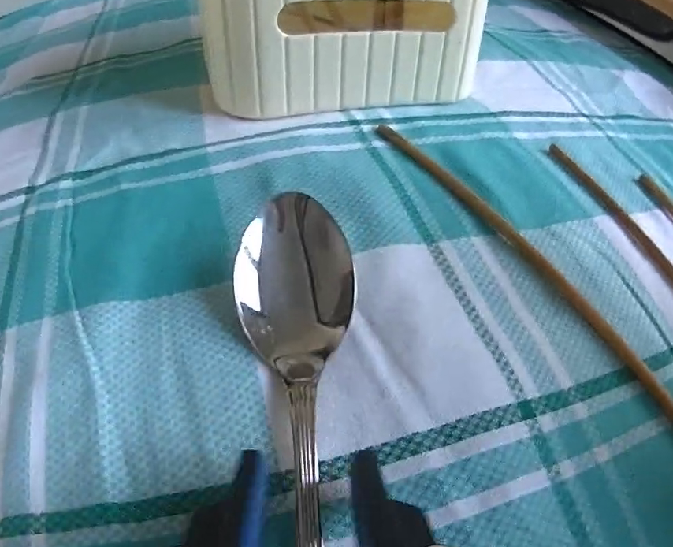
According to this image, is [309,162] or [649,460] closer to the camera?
[649,460]

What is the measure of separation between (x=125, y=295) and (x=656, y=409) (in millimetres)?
200

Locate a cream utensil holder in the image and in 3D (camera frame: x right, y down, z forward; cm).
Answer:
[347, 16], at (0.8, -13.3, 22.6)

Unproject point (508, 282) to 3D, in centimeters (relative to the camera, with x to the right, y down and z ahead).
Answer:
(6.7, 0.2, 18.2)

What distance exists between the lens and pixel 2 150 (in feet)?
0.799

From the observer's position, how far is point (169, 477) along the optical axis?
122 millimetres

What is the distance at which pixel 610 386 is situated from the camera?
150 mm

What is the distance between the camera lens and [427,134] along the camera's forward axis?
25.3cm

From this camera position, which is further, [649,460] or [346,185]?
[346,185]

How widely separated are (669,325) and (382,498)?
15.7cm

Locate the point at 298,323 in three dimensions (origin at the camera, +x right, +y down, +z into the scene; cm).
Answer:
(-1.2, 1.5, 15.1)

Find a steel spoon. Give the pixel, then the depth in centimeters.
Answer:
(299,309), 15.2 centimeters

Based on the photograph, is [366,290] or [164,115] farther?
[164,115]

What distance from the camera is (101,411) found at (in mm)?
135

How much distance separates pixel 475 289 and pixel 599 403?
6.2 centimetres

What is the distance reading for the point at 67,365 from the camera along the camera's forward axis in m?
0.145

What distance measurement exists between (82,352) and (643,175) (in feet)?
0.992

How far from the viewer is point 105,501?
115 mm

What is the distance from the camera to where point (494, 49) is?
14.10 inches
